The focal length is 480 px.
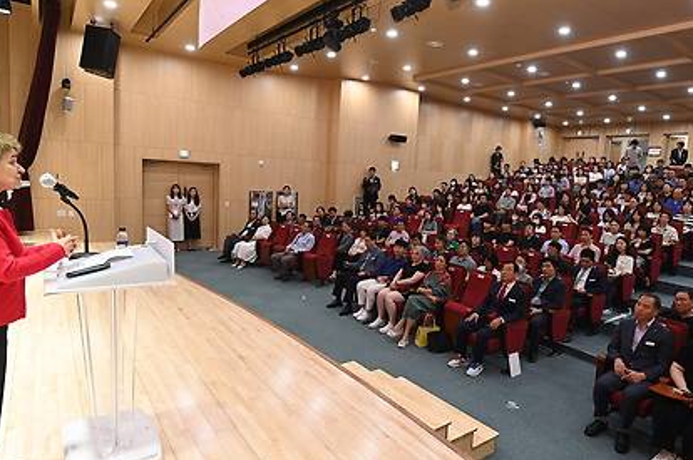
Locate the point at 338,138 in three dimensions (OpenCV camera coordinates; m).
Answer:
(-0.12, -2.26, 11.75)

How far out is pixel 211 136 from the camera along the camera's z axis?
35.0 feet

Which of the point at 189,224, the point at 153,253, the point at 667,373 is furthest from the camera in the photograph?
the point at 189,224

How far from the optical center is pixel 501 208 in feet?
32.0

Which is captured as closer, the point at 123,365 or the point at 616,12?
the point at 123,365

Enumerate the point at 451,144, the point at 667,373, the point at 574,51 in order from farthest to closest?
the point at 451,144, the point at 574,51, the point at 667,373

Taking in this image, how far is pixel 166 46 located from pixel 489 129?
33.1 feet

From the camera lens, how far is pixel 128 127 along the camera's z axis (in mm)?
9780

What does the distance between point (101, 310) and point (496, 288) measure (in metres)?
3.86

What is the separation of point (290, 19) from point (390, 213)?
4445mm

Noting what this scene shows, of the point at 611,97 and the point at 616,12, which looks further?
the point at 611,97

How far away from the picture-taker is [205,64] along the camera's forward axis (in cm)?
1041

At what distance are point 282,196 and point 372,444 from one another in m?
9.41

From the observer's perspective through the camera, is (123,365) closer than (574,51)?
Yes

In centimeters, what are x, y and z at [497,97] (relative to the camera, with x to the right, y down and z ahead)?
(427, -368, 1288)

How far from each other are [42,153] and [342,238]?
216 inches

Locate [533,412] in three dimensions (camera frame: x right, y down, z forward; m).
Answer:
(1.44, 1.40, 3.50)

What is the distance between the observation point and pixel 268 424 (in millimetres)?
2586

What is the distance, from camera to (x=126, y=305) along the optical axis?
4662 mm

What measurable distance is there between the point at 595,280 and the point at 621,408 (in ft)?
7.56

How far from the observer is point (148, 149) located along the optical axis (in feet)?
32.9

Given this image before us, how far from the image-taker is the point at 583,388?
387 centimetres

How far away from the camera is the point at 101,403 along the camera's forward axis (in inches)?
112
